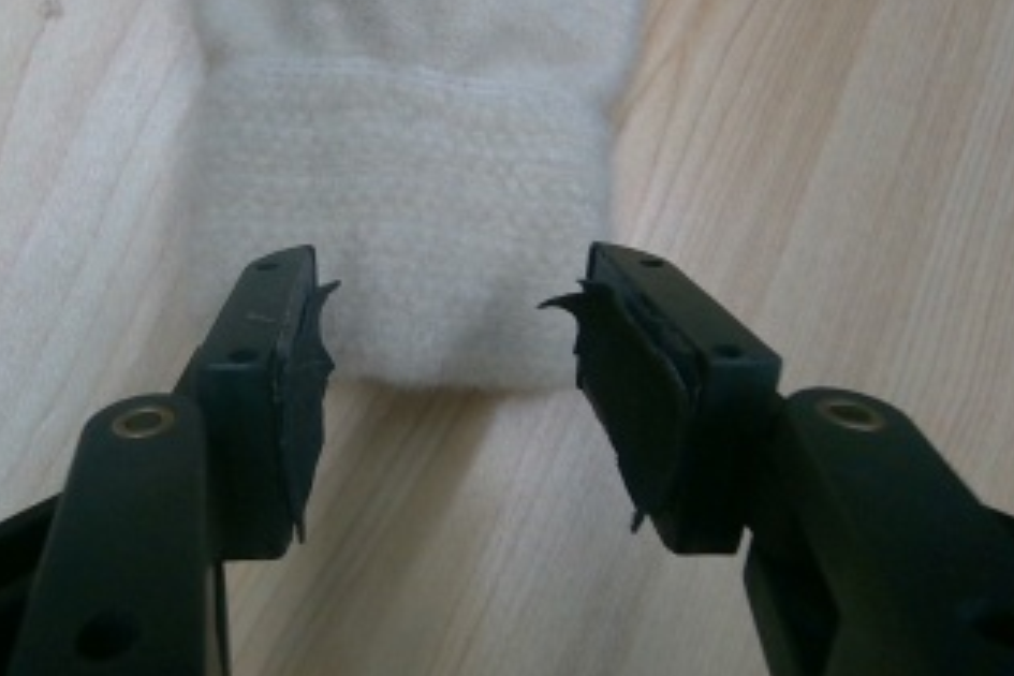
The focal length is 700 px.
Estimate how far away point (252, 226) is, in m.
0.129
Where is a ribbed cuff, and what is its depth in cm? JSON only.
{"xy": [423, 172], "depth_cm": 13.0}
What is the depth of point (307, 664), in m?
0.119
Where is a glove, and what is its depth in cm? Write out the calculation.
Location: (416, 49)
Endpoints: (184, 145), (606, 160)
Apparent span = √((606 − 184)² + (160 − 145)²) = 422 px
True span ≈ 8.1 cm
Depth = focal length × true span / apparent span = 700 × 8.1 / 422 = 13.4 cm
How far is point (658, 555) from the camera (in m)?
0.132
